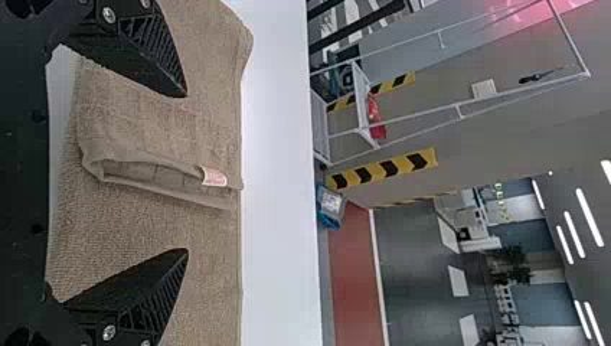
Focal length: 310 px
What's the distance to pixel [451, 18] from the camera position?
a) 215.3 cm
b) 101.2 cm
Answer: a
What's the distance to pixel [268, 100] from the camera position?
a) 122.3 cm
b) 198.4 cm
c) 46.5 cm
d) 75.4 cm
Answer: c
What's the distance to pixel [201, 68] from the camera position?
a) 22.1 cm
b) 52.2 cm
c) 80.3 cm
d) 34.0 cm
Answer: d
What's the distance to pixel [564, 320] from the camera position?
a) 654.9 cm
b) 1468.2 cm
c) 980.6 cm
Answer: c
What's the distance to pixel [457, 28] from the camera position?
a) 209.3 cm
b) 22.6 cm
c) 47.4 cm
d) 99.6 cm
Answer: a
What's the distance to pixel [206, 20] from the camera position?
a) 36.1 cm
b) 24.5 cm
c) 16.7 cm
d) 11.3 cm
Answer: a
